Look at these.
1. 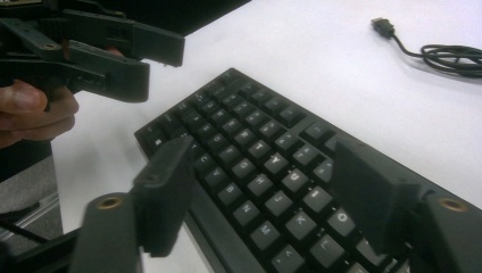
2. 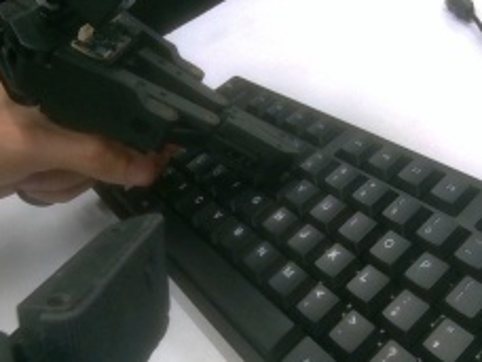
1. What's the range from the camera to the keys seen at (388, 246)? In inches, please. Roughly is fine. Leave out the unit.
7
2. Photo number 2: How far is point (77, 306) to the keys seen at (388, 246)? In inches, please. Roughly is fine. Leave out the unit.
6
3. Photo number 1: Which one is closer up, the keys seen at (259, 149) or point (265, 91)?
keys seen at (259, 149)
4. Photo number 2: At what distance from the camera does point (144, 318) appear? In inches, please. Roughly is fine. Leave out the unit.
3
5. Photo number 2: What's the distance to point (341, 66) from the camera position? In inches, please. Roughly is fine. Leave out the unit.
14
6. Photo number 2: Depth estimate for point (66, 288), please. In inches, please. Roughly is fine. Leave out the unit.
3
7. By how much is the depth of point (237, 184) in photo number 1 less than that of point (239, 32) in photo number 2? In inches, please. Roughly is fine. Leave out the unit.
10
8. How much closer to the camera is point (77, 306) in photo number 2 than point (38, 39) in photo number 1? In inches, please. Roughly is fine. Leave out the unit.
3
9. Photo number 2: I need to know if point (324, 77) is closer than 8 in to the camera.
No
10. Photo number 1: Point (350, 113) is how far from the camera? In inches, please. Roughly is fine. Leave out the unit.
9
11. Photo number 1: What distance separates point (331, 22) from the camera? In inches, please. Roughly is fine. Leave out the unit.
13
